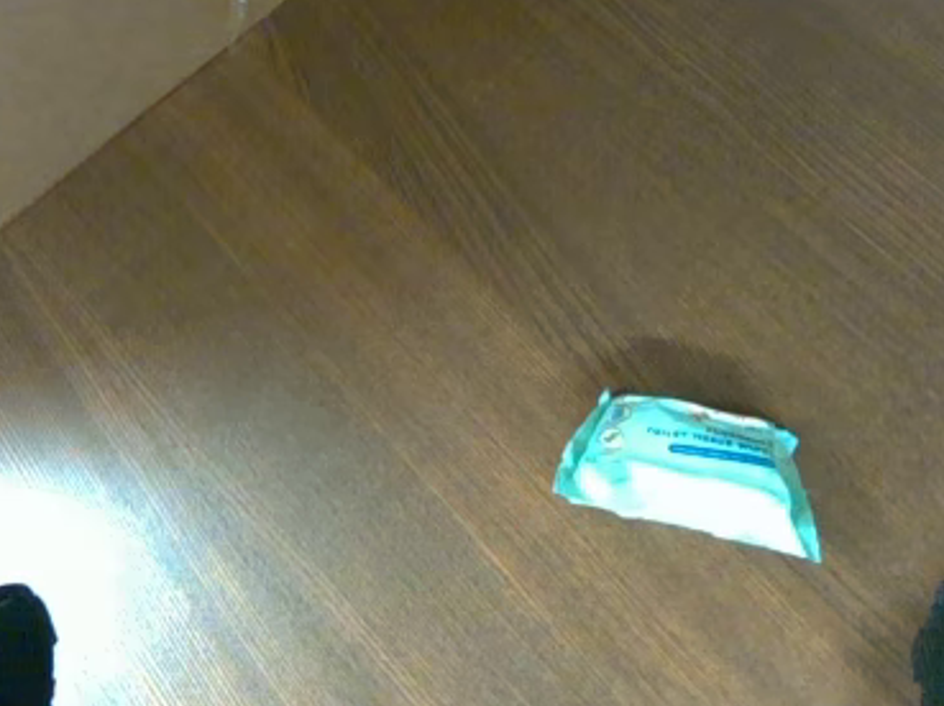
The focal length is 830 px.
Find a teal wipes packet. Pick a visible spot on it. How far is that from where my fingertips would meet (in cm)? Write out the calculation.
Where the fingertips would meet: at (507, 631), depth ≈ 9.5 cm
Teal wipes packet: at (692, 469), depth ≈ 38.8 cm
Ahead = object depth - fingertip depth = 38.8 - 9.5 = 29.3 cm
Right of the fingertips ≈ 8.3 cm
Down from the fingertips ≈ 2.8 cm
Distance = sqrt(ahead^2 + right^2 + down^2) = sqrt(29.3^2 + 8.3^2 + 2.8^2) = 30.6 cm
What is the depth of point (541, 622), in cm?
42.1
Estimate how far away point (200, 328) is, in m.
0.488
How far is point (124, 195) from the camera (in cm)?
51.9
